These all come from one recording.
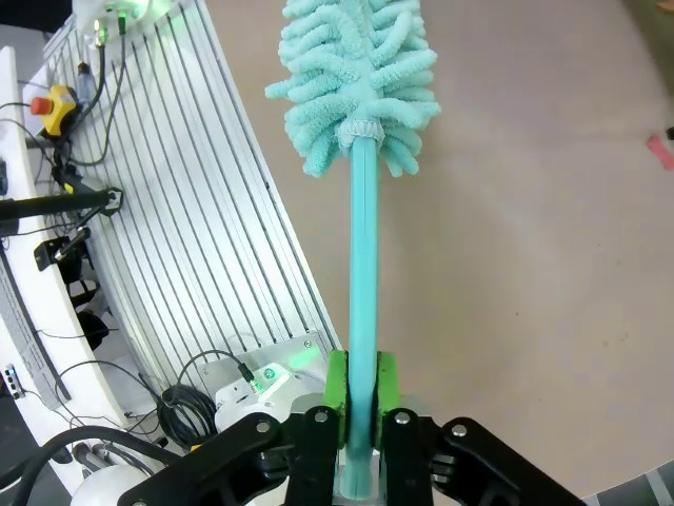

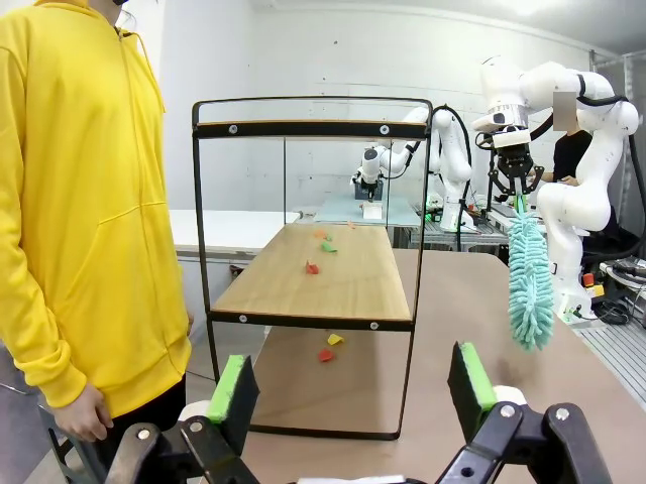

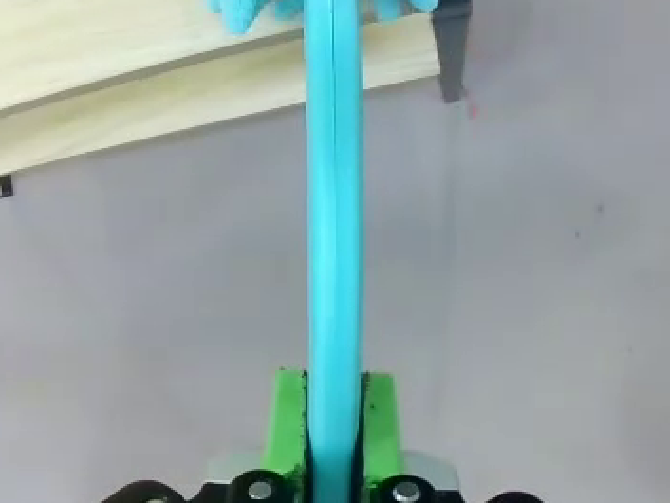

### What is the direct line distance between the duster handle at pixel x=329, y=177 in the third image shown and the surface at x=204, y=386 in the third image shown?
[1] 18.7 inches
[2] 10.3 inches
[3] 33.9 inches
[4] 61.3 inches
1

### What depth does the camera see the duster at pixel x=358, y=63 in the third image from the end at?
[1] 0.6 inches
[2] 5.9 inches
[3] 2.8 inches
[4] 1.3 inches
2

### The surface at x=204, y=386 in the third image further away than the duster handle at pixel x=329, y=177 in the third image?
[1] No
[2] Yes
2

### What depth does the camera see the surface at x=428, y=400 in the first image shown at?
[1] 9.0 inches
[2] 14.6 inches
2

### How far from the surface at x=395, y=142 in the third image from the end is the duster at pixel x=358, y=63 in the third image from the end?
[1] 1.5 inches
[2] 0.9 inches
1

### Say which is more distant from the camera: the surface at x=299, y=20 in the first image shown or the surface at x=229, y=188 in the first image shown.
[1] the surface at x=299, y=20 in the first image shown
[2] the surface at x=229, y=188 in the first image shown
2

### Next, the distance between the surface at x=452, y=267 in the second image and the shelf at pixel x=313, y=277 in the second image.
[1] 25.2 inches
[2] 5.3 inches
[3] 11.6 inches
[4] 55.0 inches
1

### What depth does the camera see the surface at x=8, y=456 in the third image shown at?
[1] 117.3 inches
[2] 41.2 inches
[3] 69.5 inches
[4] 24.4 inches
4

